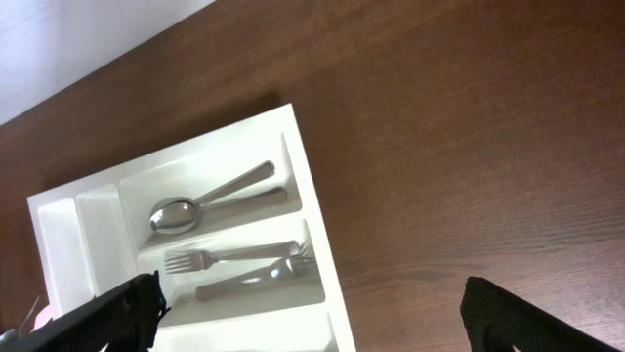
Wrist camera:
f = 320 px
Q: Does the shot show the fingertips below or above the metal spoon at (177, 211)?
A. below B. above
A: A
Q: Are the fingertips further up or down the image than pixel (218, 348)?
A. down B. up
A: B
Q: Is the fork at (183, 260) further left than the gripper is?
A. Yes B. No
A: A
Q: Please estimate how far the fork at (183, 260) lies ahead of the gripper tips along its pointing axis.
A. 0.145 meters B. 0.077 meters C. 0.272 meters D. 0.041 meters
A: C
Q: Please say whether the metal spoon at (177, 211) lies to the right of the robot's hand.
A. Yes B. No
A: B
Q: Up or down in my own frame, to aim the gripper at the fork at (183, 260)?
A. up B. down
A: B
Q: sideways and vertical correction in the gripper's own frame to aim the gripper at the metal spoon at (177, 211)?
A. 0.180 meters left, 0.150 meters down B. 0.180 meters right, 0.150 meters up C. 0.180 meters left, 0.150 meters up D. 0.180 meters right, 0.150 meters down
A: A
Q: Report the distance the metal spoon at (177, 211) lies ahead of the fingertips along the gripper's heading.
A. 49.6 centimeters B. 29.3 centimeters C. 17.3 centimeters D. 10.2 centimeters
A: B
